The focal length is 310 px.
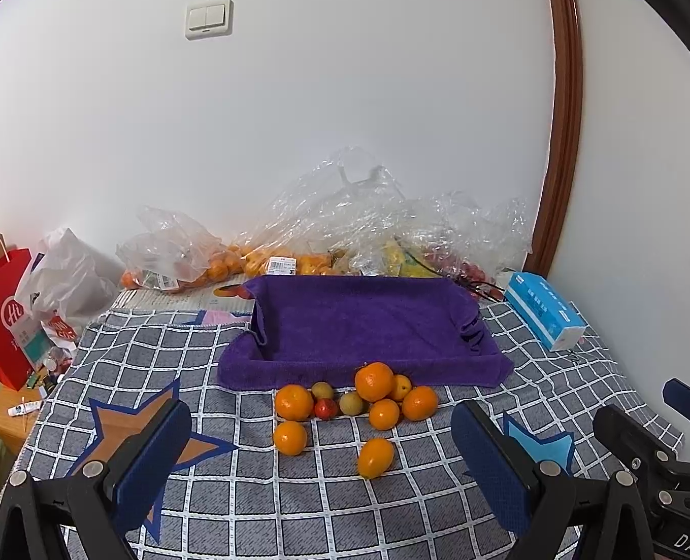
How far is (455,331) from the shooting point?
461mm

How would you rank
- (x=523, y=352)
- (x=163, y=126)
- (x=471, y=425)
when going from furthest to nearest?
(x=163, y=126) > (x=523, y=352) > (x=471, y=425)

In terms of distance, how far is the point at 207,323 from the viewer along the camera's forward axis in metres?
0.433

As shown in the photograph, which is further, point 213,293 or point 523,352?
point 213,293

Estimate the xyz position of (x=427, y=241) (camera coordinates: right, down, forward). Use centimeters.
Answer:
(15.0, -7.2, 55.4)

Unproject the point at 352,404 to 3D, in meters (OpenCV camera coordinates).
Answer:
(0.009, 0.131, 0.313)

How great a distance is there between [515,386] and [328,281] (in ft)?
1.089

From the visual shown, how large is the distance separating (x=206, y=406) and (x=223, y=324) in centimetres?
15.7

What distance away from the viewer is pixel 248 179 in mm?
568

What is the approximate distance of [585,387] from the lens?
354mm

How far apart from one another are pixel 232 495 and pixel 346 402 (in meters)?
0.153

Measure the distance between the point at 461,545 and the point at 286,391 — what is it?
0.778ft

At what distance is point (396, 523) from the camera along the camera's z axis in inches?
8.06

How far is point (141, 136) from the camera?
1.560 feet

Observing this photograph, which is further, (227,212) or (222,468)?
(227,212)

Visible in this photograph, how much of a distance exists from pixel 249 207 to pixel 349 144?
23.4 cm

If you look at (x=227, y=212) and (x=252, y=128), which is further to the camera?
(x=227, y=212)

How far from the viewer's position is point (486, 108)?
561 millimetres

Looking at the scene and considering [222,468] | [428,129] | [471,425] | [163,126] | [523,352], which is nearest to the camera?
[471,425]

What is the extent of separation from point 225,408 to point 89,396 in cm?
18.9

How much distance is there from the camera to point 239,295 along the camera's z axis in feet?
1.677

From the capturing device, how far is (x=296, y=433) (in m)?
0.265

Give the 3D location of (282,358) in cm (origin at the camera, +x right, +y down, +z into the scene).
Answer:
(-7.9, 10.0, 38.2)
